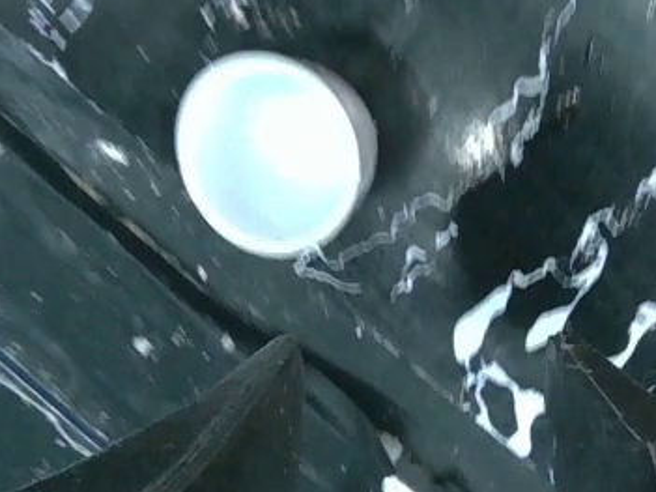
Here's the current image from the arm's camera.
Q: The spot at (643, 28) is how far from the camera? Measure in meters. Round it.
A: about 0.19 meters
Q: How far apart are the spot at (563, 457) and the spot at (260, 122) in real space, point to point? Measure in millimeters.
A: about 102 millimeters
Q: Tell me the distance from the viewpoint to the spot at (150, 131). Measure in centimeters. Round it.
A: about 24 centimeters
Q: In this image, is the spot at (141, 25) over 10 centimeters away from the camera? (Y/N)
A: Y
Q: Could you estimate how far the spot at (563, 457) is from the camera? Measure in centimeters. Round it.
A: about 13 centimeters
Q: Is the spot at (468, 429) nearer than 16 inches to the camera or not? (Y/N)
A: Y
